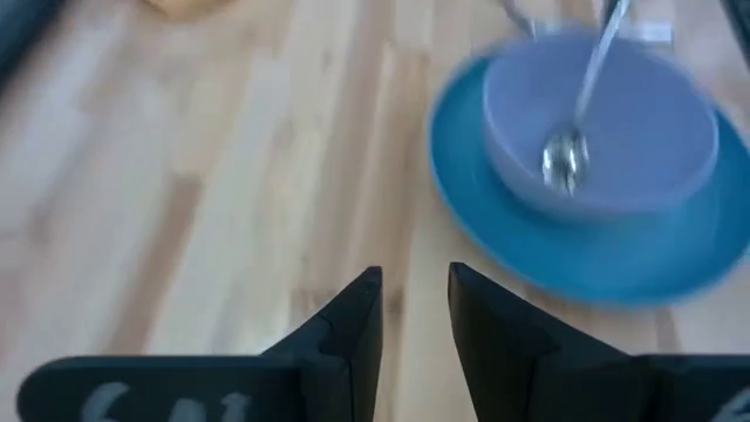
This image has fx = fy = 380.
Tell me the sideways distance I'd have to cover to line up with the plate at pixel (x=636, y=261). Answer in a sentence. To be in line with the plate at pixel (x=636, y=261), the fingertips should slide 18.3 cm right.
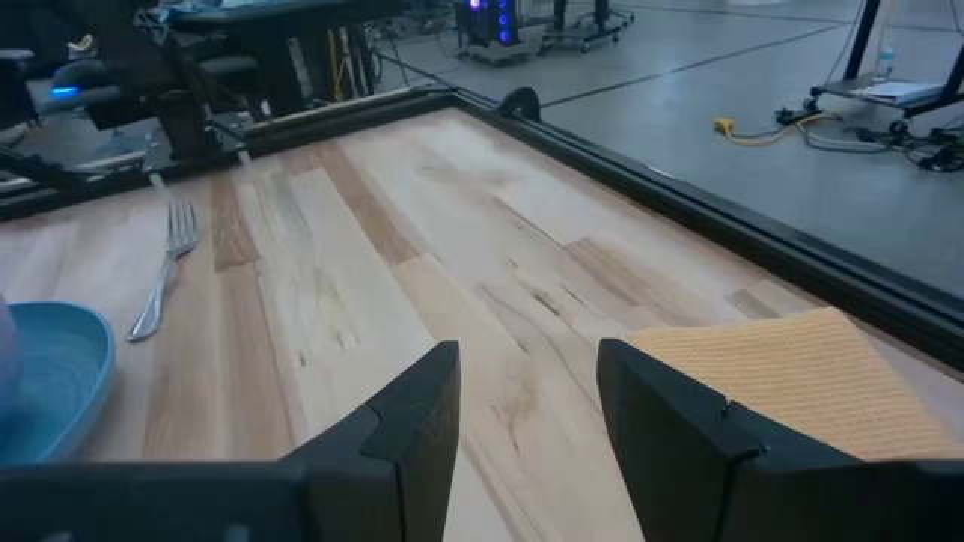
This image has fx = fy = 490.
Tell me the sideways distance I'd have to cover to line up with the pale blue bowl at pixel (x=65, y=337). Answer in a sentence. To be in line with the pale blue bowl at pixel (x=65, y=337), the fingertips should slide 30.2 cm left.
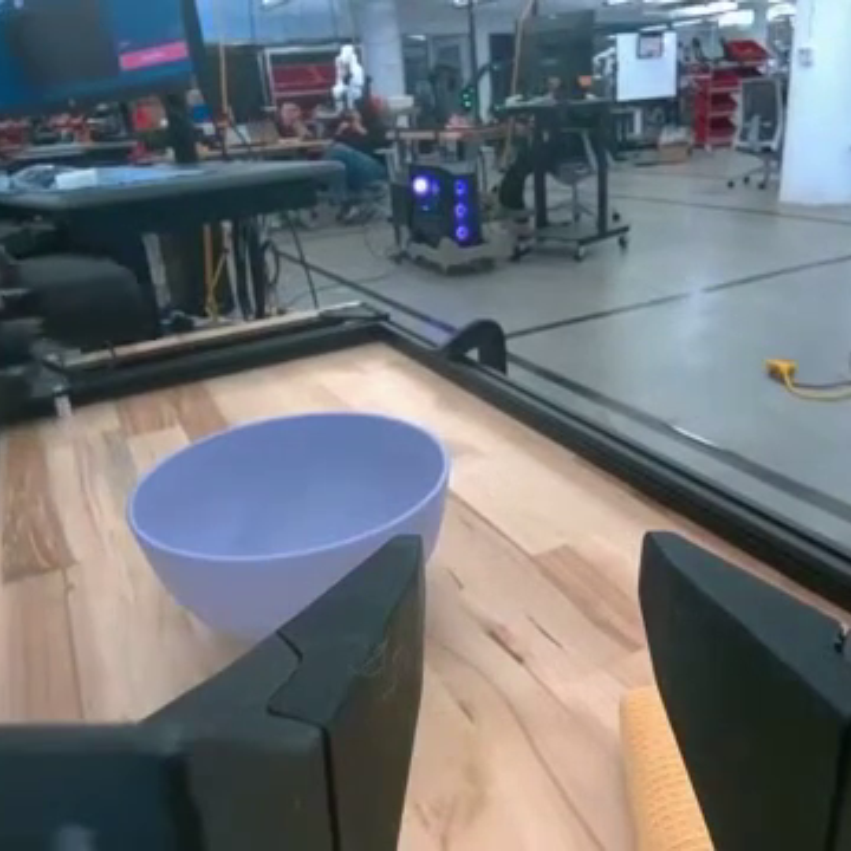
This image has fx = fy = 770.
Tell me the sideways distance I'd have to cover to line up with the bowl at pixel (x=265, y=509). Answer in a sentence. To be in line with the bowl at pixel (x=265, y=509), the fingertips should slide 11.7 cm left.
